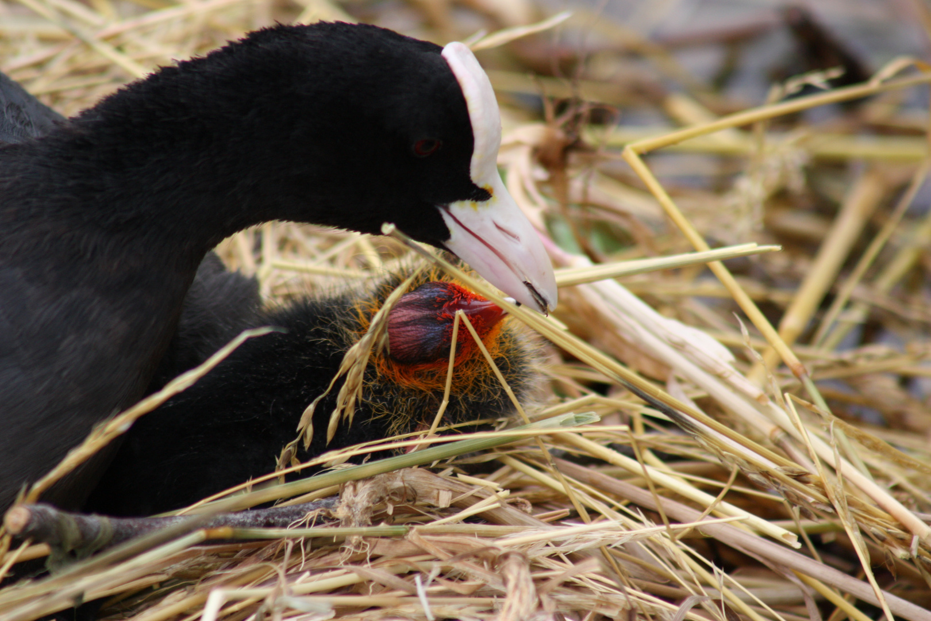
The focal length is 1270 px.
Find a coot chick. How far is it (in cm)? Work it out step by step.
Location: (301, 372)
Endpoints: (88, 503), (520, 324)
Size in pixels = sqrt((520 - 88)^2 + (503 - 324)^2) = 468 px
Real size: about 8.0 cm
Distance from the camera = focal length * real size / size in pixels = 1270 * 8.0 / 468 = 21.7 cm
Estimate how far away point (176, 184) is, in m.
0.194
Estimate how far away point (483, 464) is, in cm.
22.5
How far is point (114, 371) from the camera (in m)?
0.193
